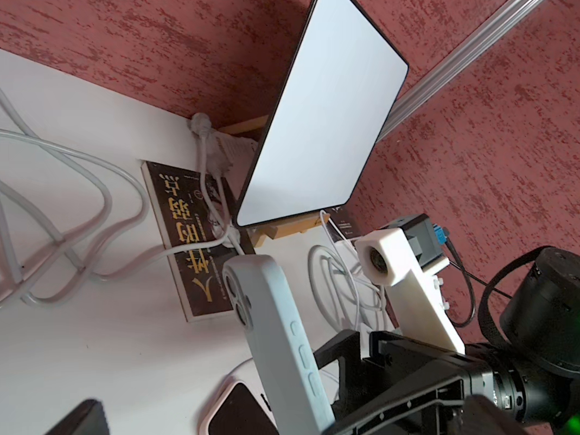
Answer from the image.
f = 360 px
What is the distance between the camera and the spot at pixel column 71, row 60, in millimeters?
That's 462 millimeters.
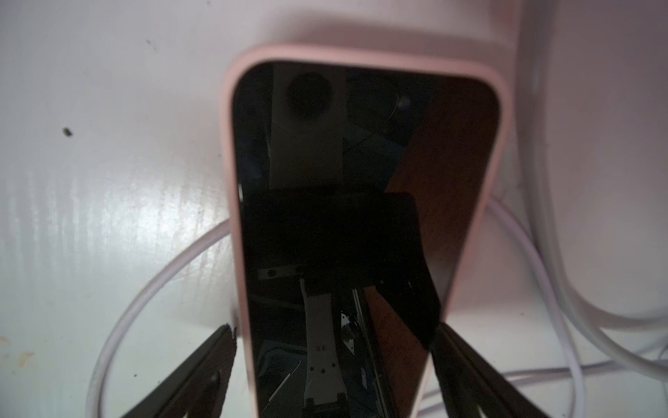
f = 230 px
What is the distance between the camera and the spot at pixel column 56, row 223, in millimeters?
That's 78 millimeters.
